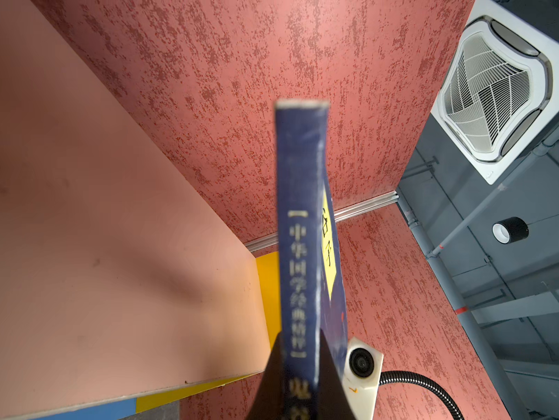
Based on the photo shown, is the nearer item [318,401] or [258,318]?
[318,401]

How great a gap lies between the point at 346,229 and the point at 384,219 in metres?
0.159

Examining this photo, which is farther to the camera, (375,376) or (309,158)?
(375,376)

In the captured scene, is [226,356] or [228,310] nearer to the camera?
[226,356]

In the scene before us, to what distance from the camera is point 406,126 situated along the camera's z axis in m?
0.618

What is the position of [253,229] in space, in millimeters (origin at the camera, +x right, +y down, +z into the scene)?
(-95, 67, 909)

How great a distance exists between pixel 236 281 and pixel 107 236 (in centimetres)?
23.8

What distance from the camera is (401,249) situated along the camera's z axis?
874 millimetres

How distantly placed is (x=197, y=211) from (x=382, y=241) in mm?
794

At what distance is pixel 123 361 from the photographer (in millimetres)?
140

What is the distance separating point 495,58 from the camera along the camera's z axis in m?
1.444

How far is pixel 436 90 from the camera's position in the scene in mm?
536

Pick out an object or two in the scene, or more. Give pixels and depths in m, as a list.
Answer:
- book [301, 236]: 0.051 m

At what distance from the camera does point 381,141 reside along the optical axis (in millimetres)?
648

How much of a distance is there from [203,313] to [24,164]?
6.99 inches

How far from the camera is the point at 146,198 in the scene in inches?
8.19

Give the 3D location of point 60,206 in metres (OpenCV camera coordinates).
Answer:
(-0.112, -0.002, 0.132)

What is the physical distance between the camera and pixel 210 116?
475mm
